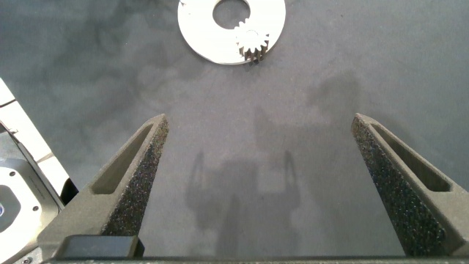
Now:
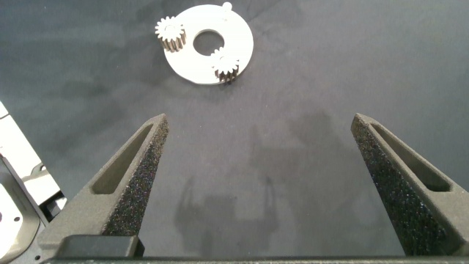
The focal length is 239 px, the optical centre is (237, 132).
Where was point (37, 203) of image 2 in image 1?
[55, 189]
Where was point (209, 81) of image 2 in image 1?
[232, 60]
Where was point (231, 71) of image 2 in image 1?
[259, 48]
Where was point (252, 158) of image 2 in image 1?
[282, 152]
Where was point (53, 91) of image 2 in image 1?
[58, 73]
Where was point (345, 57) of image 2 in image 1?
[402, 27]
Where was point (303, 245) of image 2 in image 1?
[338, 253]
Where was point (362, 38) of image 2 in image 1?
[427, 0]
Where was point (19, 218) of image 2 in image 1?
[37, 207]
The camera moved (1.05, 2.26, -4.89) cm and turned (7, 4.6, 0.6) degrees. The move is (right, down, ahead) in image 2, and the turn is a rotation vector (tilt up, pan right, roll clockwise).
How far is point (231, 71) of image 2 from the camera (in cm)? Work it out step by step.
Match in image 1: (259, 48)
Lens distortion: small
Without the rotation = (259, 48) rotated by (-7, -4.6, -0.6) degrees = (239, 80)
Disparity in y = 80 − 71 = 9 px, too small to triangulate
Depth ≈ 32.2 cm
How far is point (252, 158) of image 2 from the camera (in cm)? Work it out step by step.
Match in image 1: (282, 152)
Lens distortion: small
Without the rotation = (282, 152) rotated by (-7, -4.6, -0.6) degrees = (263, 181)
Disparity in y = 181 − 158 = 23 px
Pixels from centre = 181 − 132 = 49 px
Depth = (focal length × move down − pixels from centre × move ahead) ÷ disparity = (239 × 2.26 − 49 × (-4.89)) ÷ 23 = (540.14 − (-239.61)) ÷ 23 = 779.75 ÷ 23 = 33.9 cm
